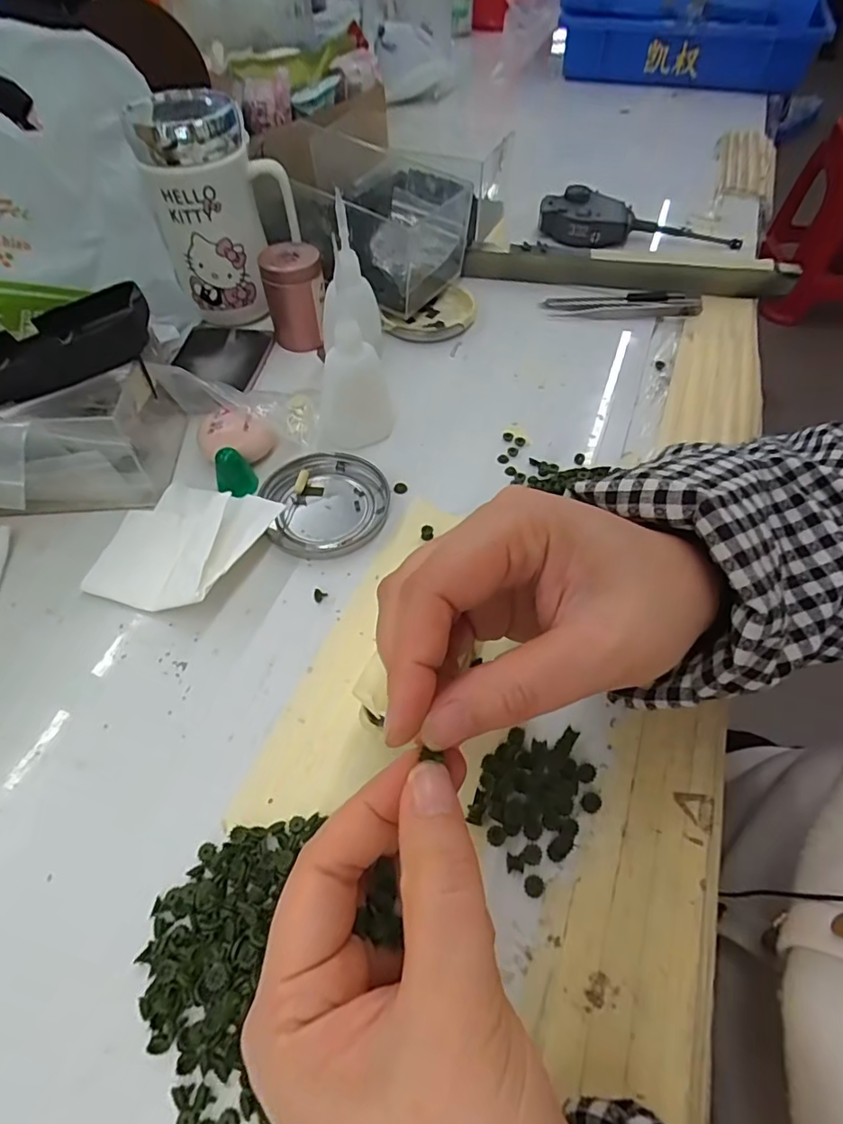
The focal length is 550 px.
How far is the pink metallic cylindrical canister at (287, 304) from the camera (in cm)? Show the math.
Opposite edges: (286, 242), (305, 353)
Real span ≈ 8.6 cm
Apparent span = √((305 − 286)² + (353 − 242)²) = 113 px
Distance from the camera = focal length × real span / apparent span = 550 × 8.6 / 113 = 41.9 cm
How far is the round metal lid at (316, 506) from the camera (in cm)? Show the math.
Opposite edges: (257, 493), (391, 493)
Real span ≈ 8.2 cm
Apparent span = 391 − 257 = 134 px
Distance from the camera = focal length × real span / apparent span = 550 × 8.2 / 134 = 33.7 cm
